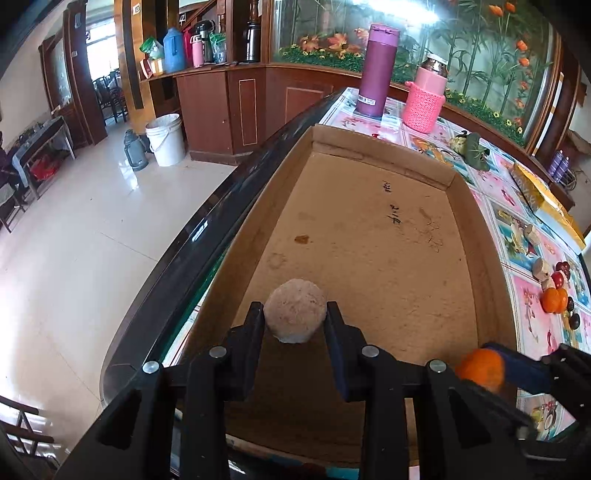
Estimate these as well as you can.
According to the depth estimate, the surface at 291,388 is 11.5 cm from the camera.
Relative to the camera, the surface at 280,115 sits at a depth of 128.4 cm.
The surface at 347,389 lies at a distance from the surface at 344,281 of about 10.1 cm.
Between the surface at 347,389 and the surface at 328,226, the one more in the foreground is the surface at 347,389.
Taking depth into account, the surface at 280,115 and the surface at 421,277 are 144.0 cm apart.
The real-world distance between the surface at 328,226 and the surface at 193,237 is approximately 11.8 cm.
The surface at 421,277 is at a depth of 16.6 cm.
